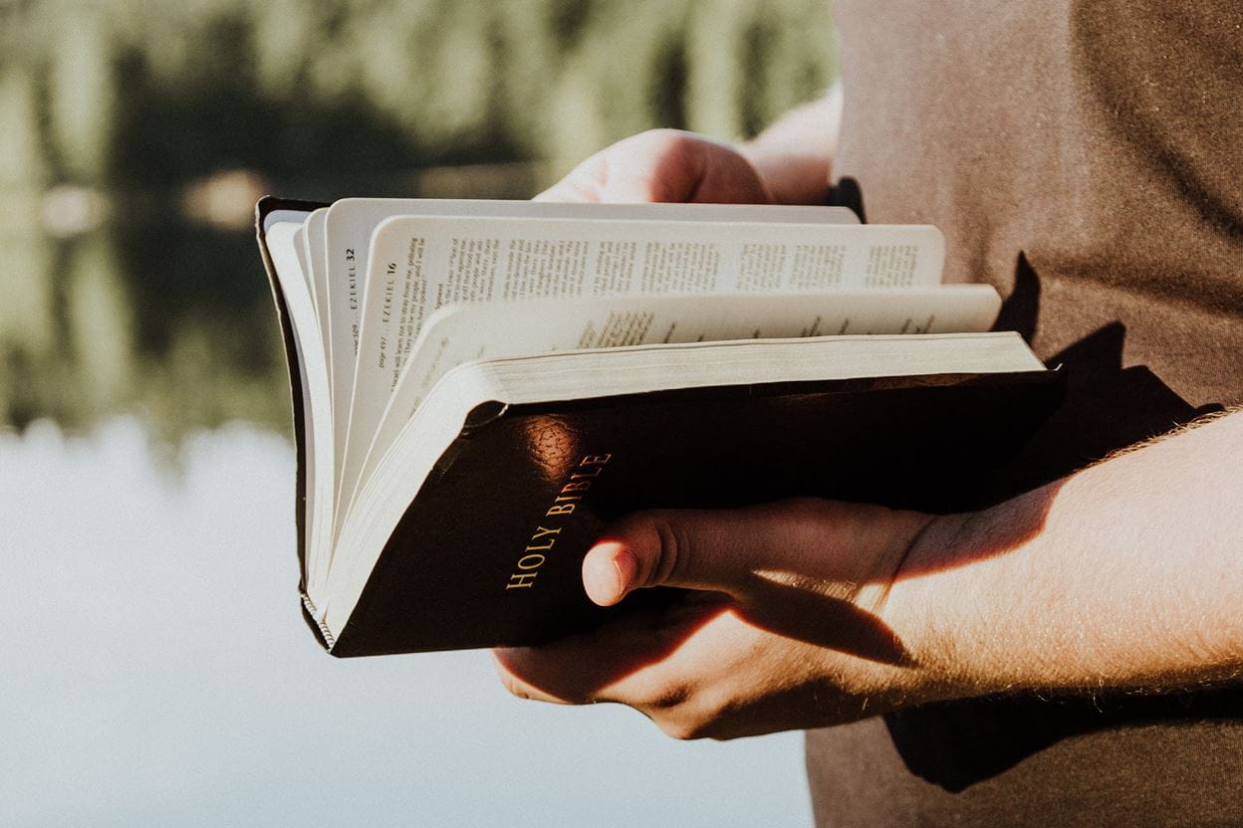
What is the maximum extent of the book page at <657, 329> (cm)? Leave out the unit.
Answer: 18.0
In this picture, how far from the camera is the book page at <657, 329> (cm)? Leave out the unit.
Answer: 58.6
